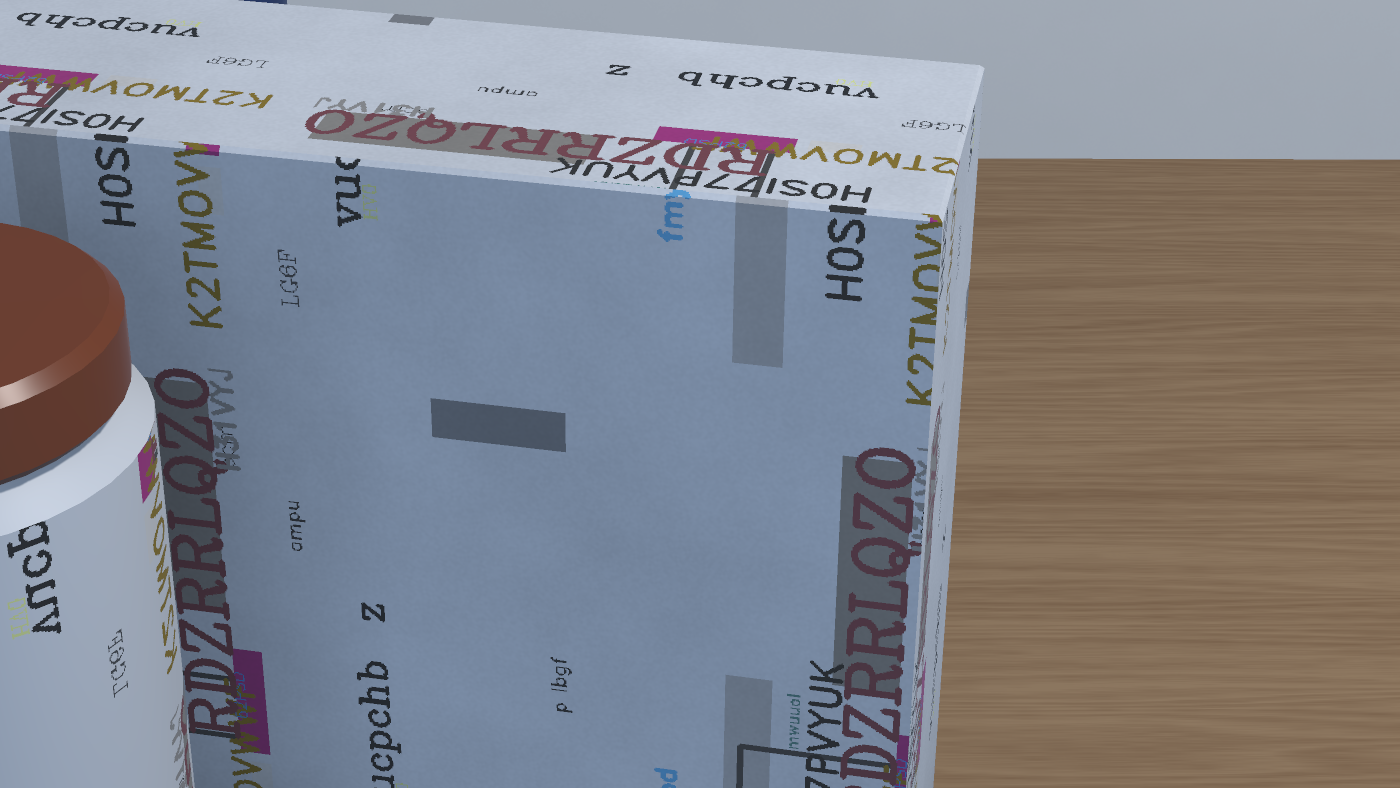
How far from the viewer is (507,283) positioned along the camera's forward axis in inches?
16.33

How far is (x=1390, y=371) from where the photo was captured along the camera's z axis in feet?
2.21

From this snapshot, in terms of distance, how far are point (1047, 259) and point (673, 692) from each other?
0.31 meters

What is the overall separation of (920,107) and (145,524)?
14.1 cm

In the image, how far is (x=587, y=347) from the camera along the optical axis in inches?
16.45

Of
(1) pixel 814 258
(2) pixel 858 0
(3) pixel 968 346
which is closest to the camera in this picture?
(1) pixel 814 258

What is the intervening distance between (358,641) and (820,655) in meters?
0.08

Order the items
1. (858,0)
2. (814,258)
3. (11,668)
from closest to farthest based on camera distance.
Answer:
(11,668) < (814,258) < (858,0)

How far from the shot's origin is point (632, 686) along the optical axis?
17.67 inches

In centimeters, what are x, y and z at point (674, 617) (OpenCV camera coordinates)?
(-0.4, 3.7, 44.0)

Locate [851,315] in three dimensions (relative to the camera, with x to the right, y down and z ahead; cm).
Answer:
(2.3, -1.2, 40.6)

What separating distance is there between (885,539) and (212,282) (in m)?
0.12

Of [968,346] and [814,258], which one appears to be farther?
[968,346]

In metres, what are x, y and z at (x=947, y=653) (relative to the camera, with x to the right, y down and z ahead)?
(0.053, 0.056, 0.565)

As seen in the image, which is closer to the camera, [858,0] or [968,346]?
[968,346]

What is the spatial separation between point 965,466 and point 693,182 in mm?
242

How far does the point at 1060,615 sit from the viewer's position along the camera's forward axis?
0.58 m

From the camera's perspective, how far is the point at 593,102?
1.411ft

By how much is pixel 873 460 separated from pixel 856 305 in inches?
1.09

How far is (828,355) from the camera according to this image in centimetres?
41.0

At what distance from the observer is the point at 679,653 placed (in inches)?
17.46

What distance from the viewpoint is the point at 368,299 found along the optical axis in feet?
1.38

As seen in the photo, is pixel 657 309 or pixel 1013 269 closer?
pixel 657 309
